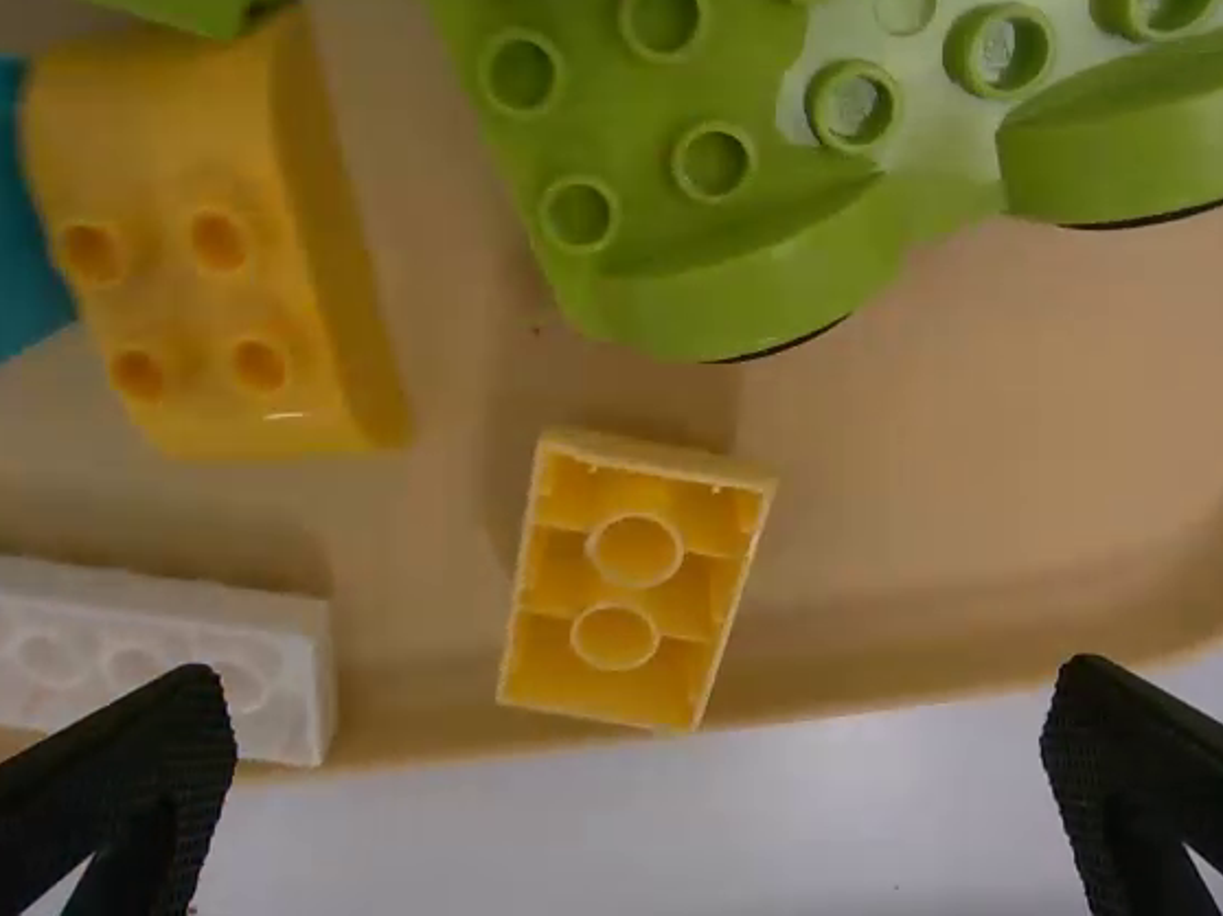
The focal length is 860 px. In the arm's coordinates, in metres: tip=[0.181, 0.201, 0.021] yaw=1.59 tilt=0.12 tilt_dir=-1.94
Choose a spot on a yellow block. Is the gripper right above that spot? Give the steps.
Yellow block: at (183, 158)
Going straight down, the gripper lands at: (663, 567)
Error right in the picture ≈ -0.056 m
Error up in the picture ≈ 0.056 m
Picture right, in the arm's axes = (cos(yaw), sin(yaw)) = (cos(1.59), sin(1.59)) = (-0.019, 1.000)
Picture up, in the arm's axes = (-sin(yaw), cos(yaw)) = (-1.000, -0.019)
Move = error right * picture right + error up * picture up = -0.056 * (-0.019, 1.000) + 0.056 * (-1.000, -0.019) = (-0.055, -0.057) m
Goal = tip + move = (0.181, 0.201) + (-0.055, -0.057) = (0.126, 0.144) m
Length of the move = sqrt((-0.055)^2 + (-0.057)^2) = 0.079 m
Lined up (within 0.02 m)? 0.079 >= 0.02, so no
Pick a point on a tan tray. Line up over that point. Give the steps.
Tan tray: at (1044, 456)
Going straight down, the gripper lands at: (663, 567)
Error right in the picture ≈ 0.059 m
Error up in the picture ≈ 0.007 m
Picture right, in the arm's axes = (cos(yaw), sin(yaw)) = (cos(1.59), sin(1.59)) = (-0.019, 1.000)
Picture up, in the arm's axes = (-sin(yaw), cos(yaw)) = (-1.000, -0.019)
Move = error right * picture right + error up * picture up = 0.059 * (-0.019, 1.000) + 0.007 * (-1.000, -0.019) = (-0.008, 0.059) m
Goal = tip + move = (0.181, 0.201) + (-0.008, 0.059) = (0.173, 0.260) m
Length of the move = sqrt((-0.008)^2 + 0.059^2) = 0.060 m
Lined up before the move (within 0.02 m)? 0.060 >= 0.02, so no
